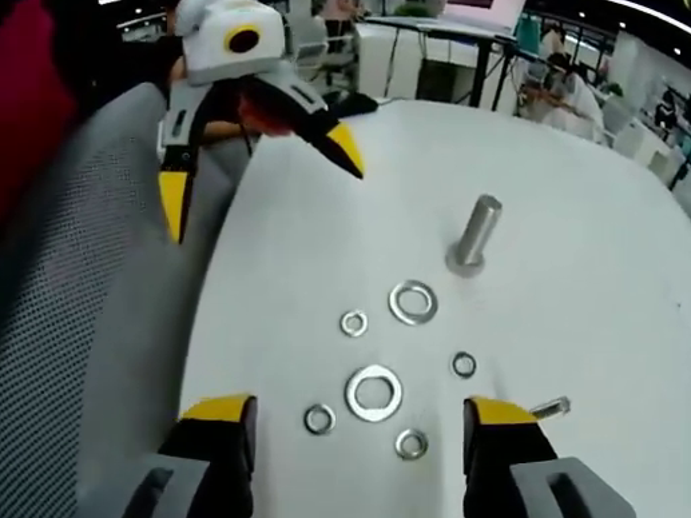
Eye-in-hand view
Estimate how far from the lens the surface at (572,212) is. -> 27.7 cm
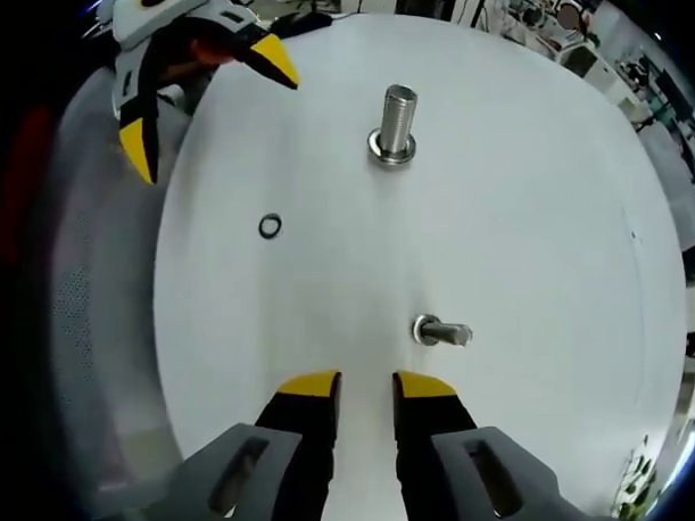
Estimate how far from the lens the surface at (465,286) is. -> 15.2 cm
